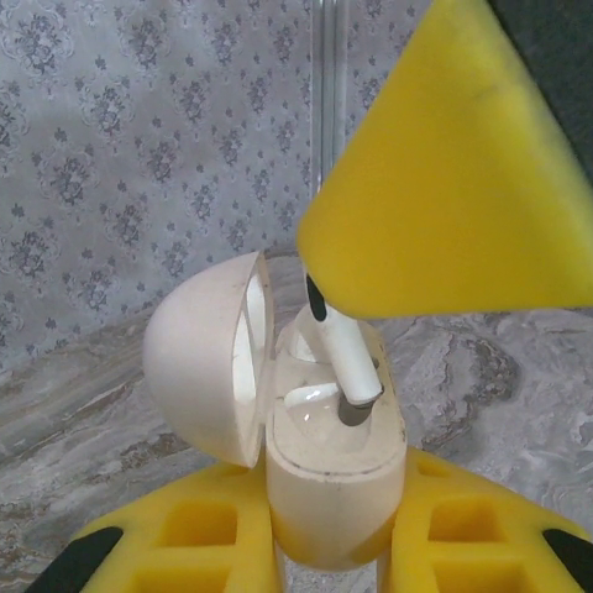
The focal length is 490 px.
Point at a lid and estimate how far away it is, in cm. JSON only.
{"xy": [209, 332], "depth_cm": 6.4}
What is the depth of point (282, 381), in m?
0.08
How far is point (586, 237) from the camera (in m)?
0.04
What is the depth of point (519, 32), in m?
0.04
